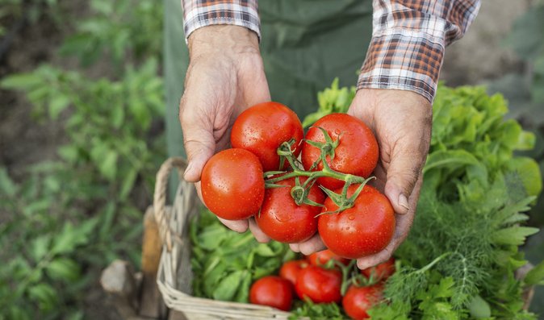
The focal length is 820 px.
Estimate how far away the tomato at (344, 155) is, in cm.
80.2
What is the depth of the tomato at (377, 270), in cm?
94.7
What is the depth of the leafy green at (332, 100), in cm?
102.3
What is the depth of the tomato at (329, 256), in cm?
98.5
